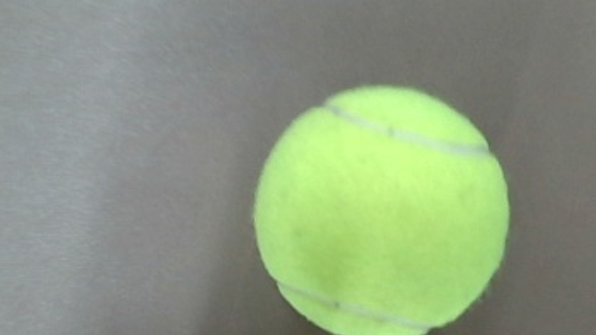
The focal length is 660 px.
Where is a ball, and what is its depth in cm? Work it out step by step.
Location: (383, 214)
Edges: (316, 107), (448, 322)
Apparent span = sqrt((448 - 316)^2 + (322 - 107)^2) = 252 px
Actual span ≈ 6.4 cm
Depth = focal length * actual span / apparent span = 660 * 6.4 / 252 = 16.8 cm
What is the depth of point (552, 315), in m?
0.217
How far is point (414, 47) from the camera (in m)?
0.206
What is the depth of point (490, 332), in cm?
21.6
